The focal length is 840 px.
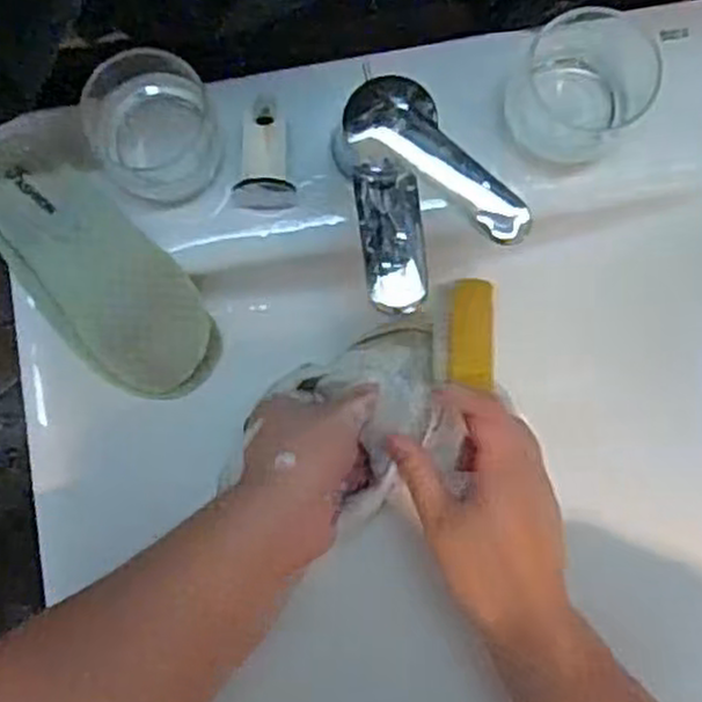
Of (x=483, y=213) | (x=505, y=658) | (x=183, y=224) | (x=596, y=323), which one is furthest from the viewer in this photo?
(x=596, y=323)

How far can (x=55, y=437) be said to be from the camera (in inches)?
20.11

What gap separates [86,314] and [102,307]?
11 mm

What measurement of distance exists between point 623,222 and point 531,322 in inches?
3.53

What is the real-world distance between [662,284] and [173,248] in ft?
1.031

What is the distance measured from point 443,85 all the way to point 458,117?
2.3 cm

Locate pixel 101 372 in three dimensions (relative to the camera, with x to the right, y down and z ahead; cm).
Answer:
(-15.9, 1.3, 52.6)

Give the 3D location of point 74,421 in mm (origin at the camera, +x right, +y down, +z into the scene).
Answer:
(-173, 43, 518)

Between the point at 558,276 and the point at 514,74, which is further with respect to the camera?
the point at 558,276

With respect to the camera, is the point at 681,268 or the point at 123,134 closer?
the point at 123,134

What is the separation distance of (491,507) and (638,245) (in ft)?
0.681

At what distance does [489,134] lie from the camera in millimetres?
541

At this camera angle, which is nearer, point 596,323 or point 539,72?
point 539,72

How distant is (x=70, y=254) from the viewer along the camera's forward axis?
0.501 metres

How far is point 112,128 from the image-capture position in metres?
0.482

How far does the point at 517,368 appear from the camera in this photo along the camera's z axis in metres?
0.601

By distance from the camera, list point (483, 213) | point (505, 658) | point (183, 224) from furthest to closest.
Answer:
point (183, 224)
point (505, 658)
point (483, 213)

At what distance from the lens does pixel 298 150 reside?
1.681 ft

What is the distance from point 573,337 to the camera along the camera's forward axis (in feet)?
1.928

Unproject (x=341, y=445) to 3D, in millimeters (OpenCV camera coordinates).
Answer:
(-6, 54, 493)

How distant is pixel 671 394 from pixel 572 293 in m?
0.089

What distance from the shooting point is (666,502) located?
0.562 m

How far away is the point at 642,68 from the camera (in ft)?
1.638
